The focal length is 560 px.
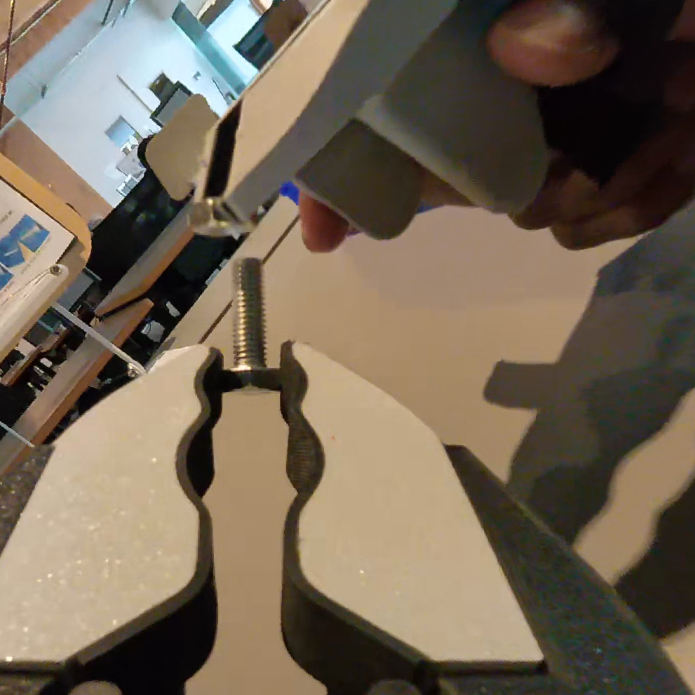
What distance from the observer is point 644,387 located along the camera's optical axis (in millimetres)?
196

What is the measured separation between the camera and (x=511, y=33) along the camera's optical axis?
121 millimetres

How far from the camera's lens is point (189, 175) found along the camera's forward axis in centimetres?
210.1

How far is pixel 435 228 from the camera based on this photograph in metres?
0.394

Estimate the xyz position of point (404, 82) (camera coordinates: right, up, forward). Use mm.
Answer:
(8, 50, 117)

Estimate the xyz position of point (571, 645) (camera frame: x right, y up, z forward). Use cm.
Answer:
(2.5, -3.6, 6.9)

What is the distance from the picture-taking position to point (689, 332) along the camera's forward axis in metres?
0.202

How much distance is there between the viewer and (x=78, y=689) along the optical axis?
53 millimetres

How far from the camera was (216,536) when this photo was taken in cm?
29.6

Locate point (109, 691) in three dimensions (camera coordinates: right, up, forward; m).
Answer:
(-0.026, -0.037, 0.053)

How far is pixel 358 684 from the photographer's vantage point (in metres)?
0.067

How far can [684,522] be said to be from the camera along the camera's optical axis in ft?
0.515
